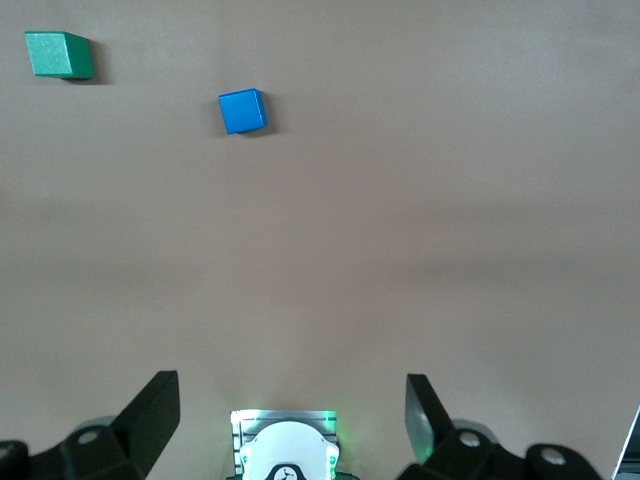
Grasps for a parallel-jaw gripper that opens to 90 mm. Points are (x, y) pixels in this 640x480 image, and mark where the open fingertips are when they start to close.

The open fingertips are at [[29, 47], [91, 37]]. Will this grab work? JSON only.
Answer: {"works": true}

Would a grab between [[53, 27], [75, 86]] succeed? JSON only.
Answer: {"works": true}

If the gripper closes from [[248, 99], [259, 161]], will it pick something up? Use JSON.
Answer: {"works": false, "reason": "finger_hits_object"}

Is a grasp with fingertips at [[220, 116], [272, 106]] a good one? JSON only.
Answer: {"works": true}

